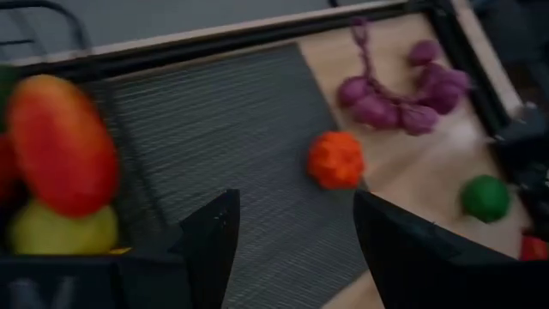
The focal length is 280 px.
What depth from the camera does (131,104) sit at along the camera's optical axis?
1.060ft

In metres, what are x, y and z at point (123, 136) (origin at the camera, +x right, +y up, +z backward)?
(-0.173, 0.024, -0.312)

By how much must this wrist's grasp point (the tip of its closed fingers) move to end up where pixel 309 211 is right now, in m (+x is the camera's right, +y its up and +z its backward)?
(0.035, -0.055, -0.271)

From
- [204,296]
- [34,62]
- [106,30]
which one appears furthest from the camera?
[106,30]

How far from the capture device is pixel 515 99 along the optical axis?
2.181 feet

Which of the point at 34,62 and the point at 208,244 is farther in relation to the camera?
the point at 34,62

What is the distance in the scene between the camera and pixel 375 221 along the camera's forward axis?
8.8 centimetres

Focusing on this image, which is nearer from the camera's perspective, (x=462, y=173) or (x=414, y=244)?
(x=414, y=244)

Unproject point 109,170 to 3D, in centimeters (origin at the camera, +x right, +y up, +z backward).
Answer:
(-12.9, -1.0, -21.4)

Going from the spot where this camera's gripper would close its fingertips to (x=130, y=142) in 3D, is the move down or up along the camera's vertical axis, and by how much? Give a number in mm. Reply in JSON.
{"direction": "up", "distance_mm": 35}

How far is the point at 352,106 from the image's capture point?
42.1 centimetres

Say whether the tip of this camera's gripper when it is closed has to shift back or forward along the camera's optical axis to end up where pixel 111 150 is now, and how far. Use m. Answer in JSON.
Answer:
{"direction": "forward", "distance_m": 0.110}

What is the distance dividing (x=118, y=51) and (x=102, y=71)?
0.031 metres

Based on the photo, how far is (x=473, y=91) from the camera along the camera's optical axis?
59.2 centimetres

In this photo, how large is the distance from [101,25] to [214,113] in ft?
0.547

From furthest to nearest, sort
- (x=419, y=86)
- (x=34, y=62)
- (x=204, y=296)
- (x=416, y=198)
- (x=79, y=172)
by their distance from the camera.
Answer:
(x=419, y=86) → (x=416, y=198) → (x=34, y=62) → (x=79, y=172) → (x=204, y=296)

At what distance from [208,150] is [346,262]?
242mm

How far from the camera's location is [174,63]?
355mm

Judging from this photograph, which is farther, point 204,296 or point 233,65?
point 233,65

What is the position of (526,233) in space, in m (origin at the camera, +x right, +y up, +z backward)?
(0.506, -0.154, -0.556)

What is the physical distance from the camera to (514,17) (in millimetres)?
2489

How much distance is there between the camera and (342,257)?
1.260 ft

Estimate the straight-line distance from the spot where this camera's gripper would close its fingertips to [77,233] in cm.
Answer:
20.5

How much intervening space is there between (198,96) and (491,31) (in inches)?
116.08

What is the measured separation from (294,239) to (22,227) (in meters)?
0.272

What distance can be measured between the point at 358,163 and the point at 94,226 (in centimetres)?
29.6

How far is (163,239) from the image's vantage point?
0.066 m
